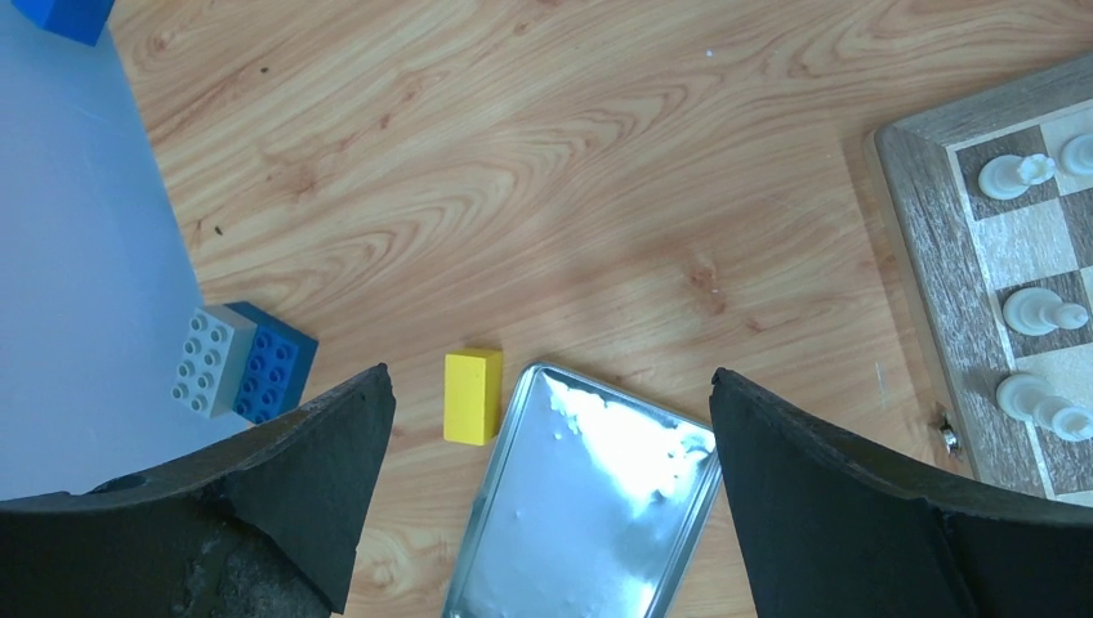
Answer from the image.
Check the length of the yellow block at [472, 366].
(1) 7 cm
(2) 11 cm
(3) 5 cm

3

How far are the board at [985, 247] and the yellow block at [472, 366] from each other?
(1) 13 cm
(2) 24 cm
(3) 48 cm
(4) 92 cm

2

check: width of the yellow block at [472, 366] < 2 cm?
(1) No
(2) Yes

1

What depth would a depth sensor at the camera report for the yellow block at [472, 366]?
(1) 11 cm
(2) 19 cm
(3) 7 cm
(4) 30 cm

4

